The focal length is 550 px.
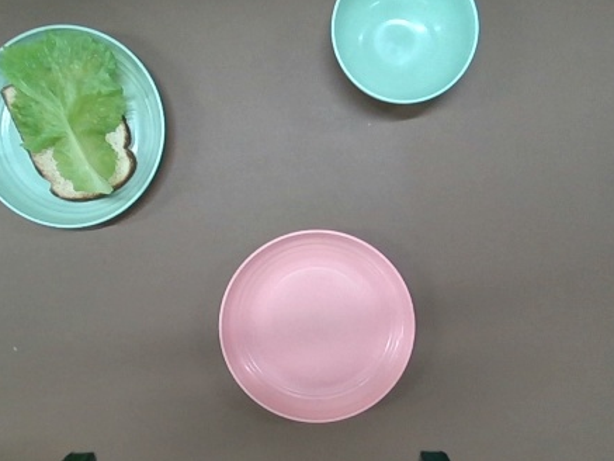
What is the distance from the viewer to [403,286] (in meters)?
0.550

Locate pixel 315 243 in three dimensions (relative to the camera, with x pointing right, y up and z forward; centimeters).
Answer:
(0.8, -1.4, 56.1)

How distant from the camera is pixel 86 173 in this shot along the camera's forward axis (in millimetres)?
513

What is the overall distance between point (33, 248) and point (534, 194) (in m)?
0.531

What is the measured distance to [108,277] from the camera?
1.881 ft

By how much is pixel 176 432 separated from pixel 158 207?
0.801 ft

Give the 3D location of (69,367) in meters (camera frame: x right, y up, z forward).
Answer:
(-0.258, -0.149, 0.576)

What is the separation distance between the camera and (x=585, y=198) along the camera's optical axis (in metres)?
0.569

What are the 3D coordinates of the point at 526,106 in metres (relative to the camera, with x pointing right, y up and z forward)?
(0.224, 0.126, 0.567)

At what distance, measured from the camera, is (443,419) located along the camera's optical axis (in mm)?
576

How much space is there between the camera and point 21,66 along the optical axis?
0.533 metres

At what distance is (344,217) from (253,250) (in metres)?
0.102

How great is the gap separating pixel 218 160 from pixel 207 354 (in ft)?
0.676

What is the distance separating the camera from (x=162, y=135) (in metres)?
0.551

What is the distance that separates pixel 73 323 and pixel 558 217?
52.4 cm

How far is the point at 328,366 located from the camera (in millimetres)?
569

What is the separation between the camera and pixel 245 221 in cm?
57.2

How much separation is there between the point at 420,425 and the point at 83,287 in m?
0.391
